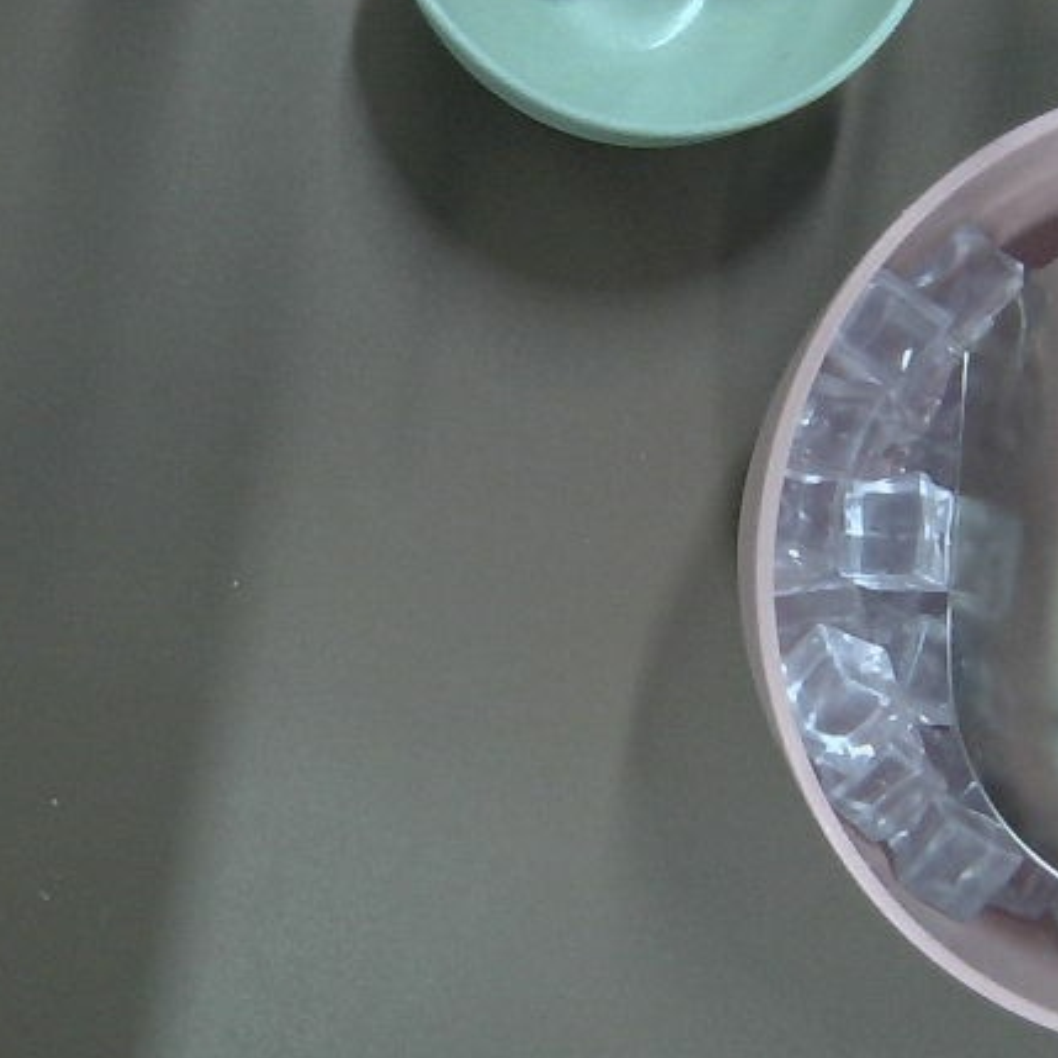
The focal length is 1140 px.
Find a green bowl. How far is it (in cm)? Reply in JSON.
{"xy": [669, 38], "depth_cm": 31.8}
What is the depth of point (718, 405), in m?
0.33
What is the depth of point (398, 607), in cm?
31.8
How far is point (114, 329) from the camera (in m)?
0.31
